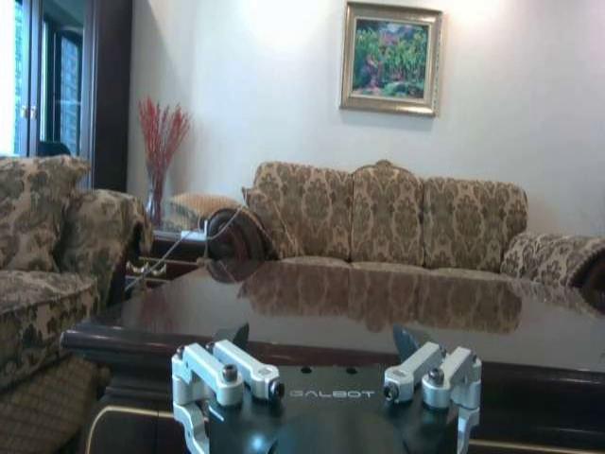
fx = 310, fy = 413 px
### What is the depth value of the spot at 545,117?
252.3 cm.

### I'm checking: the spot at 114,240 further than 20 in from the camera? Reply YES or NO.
YES.

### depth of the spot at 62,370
93.3 cm.

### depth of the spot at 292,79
257.5 cm.

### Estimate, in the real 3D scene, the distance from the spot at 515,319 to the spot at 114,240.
127.8 cm.

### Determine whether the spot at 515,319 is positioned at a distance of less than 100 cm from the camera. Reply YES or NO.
YES.

